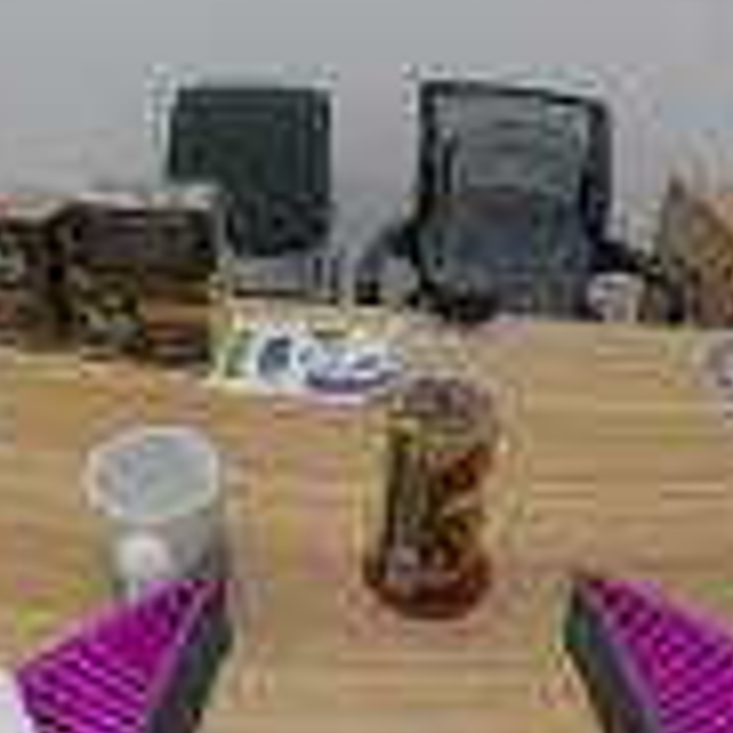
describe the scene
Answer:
A gripper with magenta ridged fingers faces a table holding a mug, a bottle on a round coaster, some boxes and a printed sheet, with two chairs behind it.
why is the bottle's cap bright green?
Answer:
It isn't green, the cap is black.
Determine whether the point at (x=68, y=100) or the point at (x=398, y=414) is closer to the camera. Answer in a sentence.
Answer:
That would be the point at (x=398, y=414).
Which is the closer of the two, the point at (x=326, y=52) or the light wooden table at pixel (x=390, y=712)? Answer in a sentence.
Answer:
It looks like the light wooden table at pixel (x=390, y=712) is nearer.
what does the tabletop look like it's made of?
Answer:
It looks like wood or a wood-grain laminate.
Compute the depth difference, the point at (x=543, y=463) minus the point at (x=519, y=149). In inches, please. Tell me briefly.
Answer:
Close to -28.8 inches.
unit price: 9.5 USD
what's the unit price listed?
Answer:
9.5 USD
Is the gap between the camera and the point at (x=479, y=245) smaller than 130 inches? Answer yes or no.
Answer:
yes
